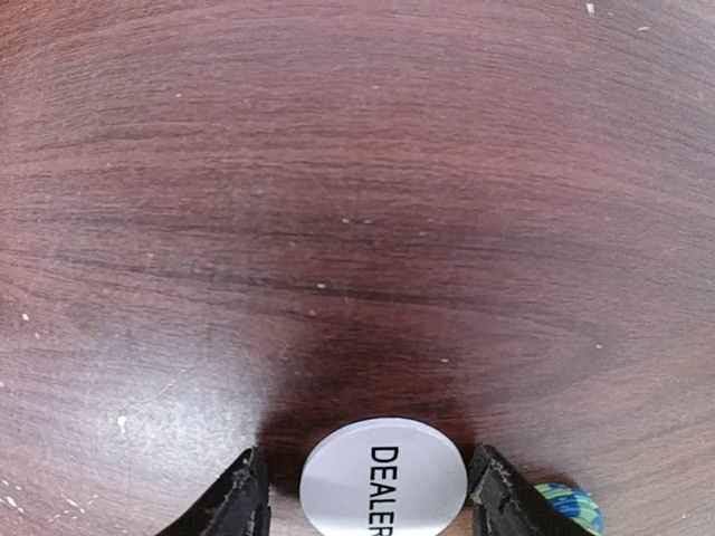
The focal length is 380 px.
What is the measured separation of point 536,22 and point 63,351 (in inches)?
6.90

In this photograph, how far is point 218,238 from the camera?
0.090 metres

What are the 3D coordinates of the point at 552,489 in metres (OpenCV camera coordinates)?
(0.058, 0.069, 0.093)

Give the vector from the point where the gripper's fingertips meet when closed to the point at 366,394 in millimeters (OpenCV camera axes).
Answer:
(-1, -22, 1)

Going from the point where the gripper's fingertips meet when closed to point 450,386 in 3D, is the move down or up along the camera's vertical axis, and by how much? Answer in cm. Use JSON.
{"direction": "up", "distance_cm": 2.3}

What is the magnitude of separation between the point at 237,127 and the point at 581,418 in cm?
12.7

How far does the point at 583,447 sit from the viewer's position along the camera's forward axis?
96 millimetres

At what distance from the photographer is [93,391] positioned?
3.60 inches

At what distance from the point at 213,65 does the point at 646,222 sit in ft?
0.435

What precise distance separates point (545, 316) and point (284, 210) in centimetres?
7.3

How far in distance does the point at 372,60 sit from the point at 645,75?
0.298ft

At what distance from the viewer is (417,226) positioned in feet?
0.298

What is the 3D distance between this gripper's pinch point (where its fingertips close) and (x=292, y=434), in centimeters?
2.3

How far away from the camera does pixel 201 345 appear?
0.300 feet

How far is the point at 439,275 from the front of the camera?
0.092 meters

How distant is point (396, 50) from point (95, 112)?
0.089 meters

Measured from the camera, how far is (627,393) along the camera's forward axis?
9.5 centimetres

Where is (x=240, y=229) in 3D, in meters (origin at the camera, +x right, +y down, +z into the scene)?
(-0.030, -0.009, 0.090)

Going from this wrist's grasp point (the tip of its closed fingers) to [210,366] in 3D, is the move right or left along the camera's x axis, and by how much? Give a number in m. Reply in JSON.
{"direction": "left", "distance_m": 0.042}

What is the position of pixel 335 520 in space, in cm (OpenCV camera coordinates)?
(-0.7, 6.8, 8.5)

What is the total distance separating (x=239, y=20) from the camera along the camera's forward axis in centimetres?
8.6

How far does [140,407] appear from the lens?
92 mm
